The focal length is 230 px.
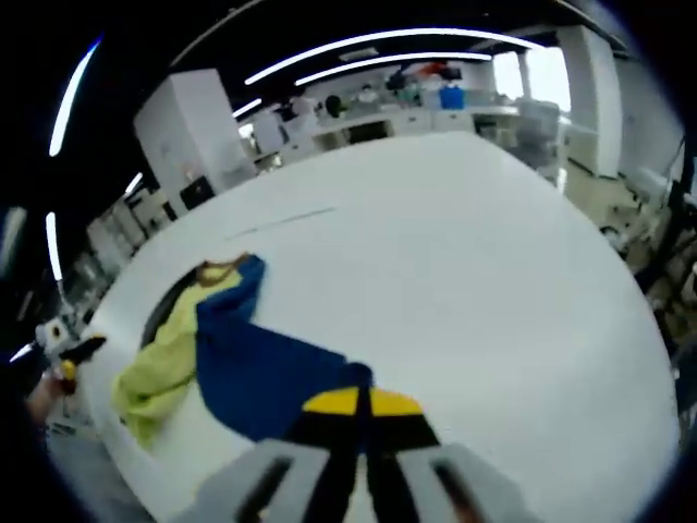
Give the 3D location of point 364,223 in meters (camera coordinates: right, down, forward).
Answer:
(0.008, -0.090, 0.344)

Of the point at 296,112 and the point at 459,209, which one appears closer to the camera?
the point at 459,209

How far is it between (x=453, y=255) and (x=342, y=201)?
0.874 ft

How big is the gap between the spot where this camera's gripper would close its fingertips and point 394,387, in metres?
0.048

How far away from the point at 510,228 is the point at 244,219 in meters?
0.597

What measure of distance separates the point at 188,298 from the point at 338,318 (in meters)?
0.314

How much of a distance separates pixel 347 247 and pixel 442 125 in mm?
2155

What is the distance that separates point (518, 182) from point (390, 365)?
1.390ft

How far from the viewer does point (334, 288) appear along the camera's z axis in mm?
260

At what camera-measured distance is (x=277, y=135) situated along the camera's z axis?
1.964 meters

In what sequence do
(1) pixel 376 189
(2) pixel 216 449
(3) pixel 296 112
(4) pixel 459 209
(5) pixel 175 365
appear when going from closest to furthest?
1. (2) pixel 216 449
2. (5) pixel 175 365
3. (4) pixel 459 209
4. (1) pixel 376 189
5. (3) pixel 296 112

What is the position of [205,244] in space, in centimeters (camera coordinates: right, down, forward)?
(-43.0, -10.5, 52.5)

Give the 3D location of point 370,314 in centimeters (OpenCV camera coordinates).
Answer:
(1.1, 3.1, 22.0)

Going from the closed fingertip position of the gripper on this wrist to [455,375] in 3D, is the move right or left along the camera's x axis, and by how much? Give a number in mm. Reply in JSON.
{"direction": "right", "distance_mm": 63}

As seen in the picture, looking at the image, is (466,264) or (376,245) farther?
(376,245)

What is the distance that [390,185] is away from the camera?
1.406 ft

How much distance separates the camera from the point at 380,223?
33.2cm

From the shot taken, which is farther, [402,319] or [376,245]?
[376,245]

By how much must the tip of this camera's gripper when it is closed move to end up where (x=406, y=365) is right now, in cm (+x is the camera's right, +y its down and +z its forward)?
(2.7, 1.2, 4.6)

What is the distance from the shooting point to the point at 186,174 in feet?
6.448

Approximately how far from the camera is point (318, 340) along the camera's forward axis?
0.700 ft

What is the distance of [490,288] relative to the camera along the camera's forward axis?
0.660 feet

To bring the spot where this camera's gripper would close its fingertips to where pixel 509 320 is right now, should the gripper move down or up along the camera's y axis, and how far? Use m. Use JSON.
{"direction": "up", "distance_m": 0.021}

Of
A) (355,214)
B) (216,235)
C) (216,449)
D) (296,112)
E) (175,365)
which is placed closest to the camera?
(216,449)

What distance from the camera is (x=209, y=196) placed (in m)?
2.180

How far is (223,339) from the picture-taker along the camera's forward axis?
21.4 cm

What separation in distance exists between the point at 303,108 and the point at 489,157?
4.439 meters
